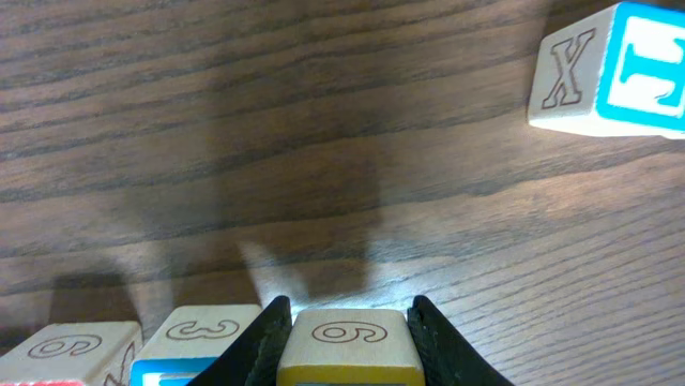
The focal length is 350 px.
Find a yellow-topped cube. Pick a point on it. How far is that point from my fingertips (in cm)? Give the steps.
Where the fingertips would meet: pixel (341, 316), depth ≈ 9.5 cm
Yellow-topped cube: pixel (350, 347), depth ≈ 7.2 cm
Forward = object depth - fingertip depth = 7.2 - 9.5 = -2.3 cm
Right of the fingertips ≈ 0.2 cm
Down from the fingertips ≈ -0.2 cm
Distance = √(forward² + right² + down²) = √((-2.3)² + 0.2² + (-0.2)²) = 2.3 cm
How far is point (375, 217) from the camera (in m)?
0.121
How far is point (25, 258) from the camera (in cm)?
11.0
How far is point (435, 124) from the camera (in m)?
0.118
